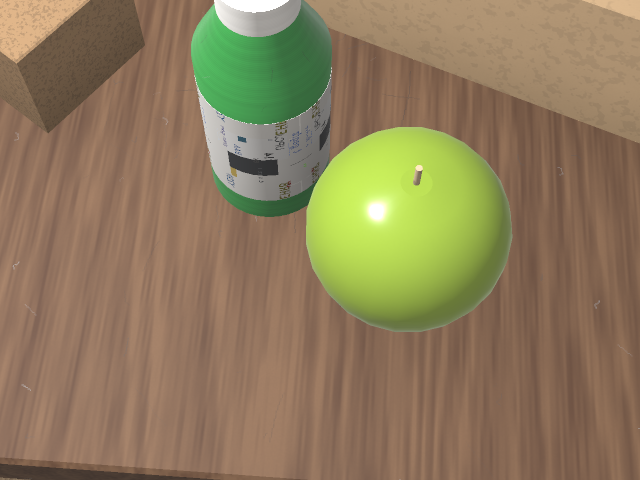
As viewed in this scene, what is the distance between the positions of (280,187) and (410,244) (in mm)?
80

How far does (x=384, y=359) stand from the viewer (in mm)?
403

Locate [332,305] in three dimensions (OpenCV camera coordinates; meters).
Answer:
(0.005, 0.027, 0.413)

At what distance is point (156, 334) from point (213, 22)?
133mm

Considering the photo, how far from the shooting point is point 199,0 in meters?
0.484

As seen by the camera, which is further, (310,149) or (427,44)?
(427,44)

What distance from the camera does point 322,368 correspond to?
401mm

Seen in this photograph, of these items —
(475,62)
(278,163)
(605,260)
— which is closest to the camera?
(278,163)

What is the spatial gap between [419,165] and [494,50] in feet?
0.386

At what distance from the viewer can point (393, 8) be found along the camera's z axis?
444 millimetres

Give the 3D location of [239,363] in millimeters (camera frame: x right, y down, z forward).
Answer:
(-33, 50, 401)

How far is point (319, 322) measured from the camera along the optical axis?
0.410 m

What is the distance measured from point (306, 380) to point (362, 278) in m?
0.063

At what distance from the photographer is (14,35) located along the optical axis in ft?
1.335

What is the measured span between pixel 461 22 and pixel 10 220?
215 millimetres

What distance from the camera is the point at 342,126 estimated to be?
45.2 cm

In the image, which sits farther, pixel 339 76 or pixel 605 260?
pixel 339 76

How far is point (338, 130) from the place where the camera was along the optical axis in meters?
0.451

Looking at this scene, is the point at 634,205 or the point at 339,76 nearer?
the point at 634,205

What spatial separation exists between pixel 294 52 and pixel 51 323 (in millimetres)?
156

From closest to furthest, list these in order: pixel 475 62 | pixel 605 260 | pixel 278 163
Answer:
1. pixel 278 163
2. pixel 605 260
3. pixel 475 62

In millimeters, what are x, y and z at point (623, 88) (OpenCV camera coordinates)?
(130, -65, 423)

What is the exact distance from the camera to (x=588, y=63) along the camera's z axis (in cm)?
41.9
